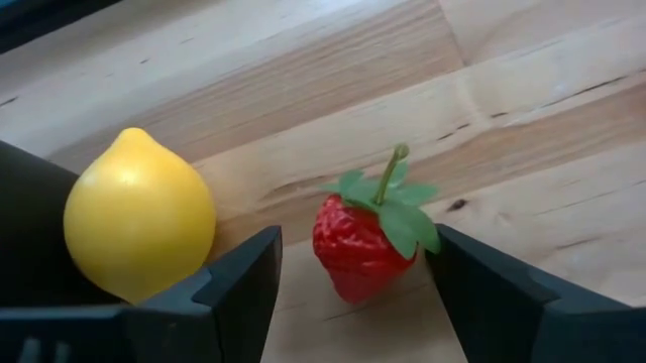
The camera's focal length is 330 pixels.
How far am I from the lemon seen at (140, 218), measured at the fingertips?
67 mm
